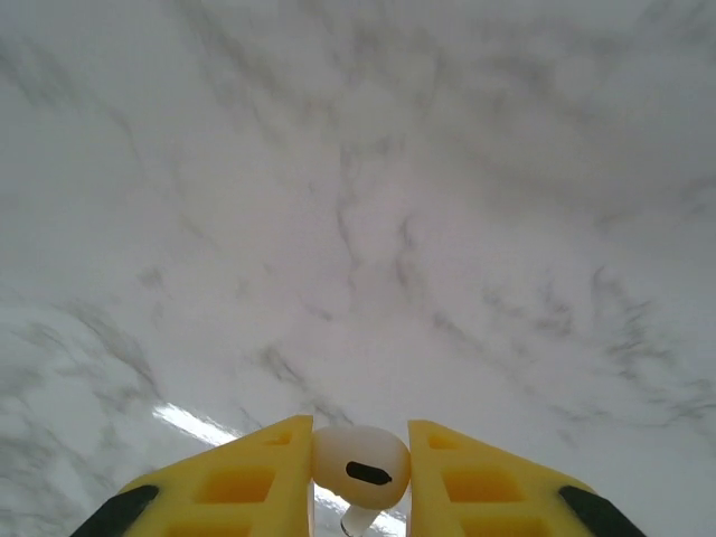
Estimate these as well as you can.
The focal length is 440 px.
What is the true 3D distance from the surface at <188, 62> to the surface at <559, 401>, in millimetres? About 281 mm.
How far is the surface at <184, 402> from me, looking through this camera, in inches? About 10.0 in.
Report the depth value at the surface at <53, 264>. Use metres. About 0.267 m.
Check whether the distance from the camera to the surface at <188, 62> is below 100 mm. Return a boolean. False
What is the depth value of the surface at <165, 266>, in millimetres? About 257 mm.
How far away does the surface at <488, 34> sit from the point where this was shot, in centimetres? About 23.2 cm.
